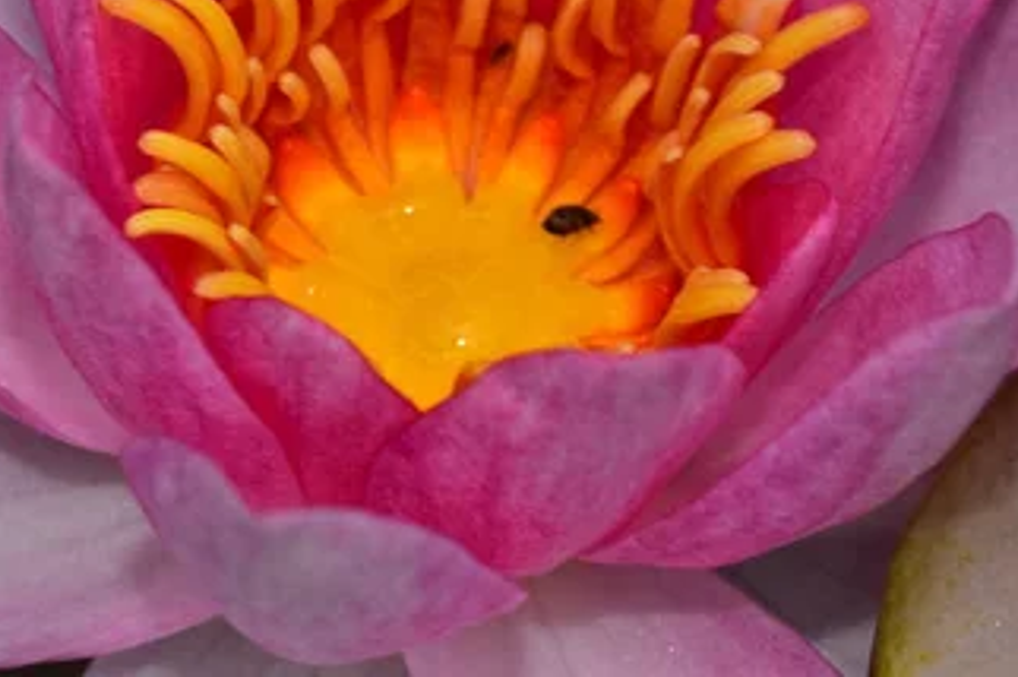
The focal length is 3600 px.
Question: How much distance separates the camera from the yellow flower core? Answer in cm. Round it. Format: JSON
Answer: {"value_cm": 20}

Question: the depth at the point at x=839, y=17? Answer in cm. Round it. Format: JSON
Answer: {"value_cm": 18}

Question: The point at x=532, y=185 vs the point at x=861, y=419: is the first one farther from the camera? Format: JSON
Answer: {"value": true}

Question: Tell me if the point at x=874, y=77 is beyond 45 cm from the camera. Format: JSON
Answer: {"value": false}

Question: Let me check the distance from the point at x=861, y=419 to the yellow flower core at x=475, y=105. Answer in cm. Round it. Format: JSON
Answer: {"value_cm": 5}

